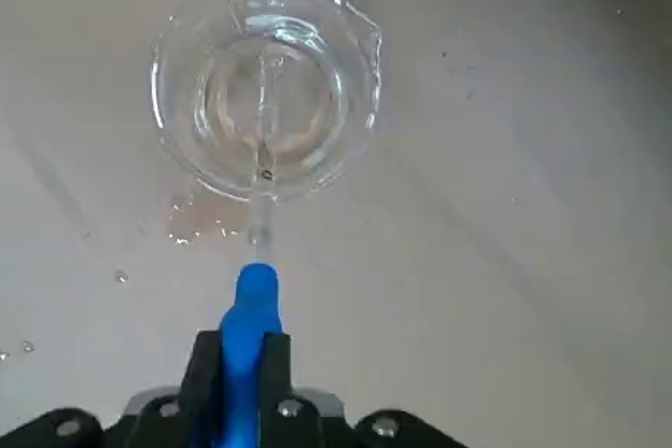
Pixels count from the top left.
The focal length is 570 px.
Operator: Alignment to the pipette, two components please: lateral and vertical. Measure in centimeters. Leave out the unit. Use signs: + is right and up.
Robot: (0.1, 1.3)
